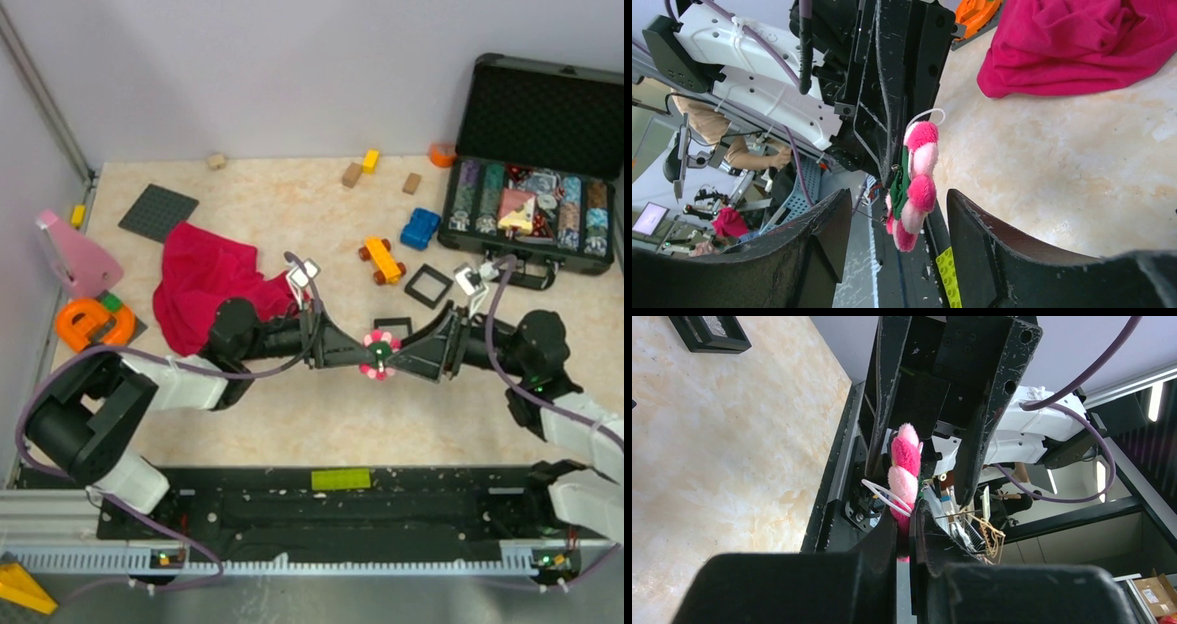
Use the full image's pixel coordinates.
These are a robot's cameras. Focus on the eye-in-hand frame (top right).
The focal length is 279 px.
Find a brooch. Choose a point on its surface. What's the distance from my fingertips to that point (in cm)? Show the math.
Where the fingertips would meet: pixel (897, 194), depth ≈ 14.9 cm
Brooch: pixel (916, 185), depth ≈ 12.5 cm
Ahead = object depth − fingertip depth = 12.5 − 14.9 = -2.4 cm
Right of the fingertips ≈ 0.9 cm
Down from the fingertips ≈ -0.7 cm
Distance = √(ahead² + right² + down²) = √((-2.4)² + 0.9² + (-0.7)²) = 2.7 cm
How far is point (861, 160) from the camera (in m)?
0.529
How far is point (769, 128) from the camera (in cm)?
81.9
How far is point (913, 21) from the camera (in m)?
0.185
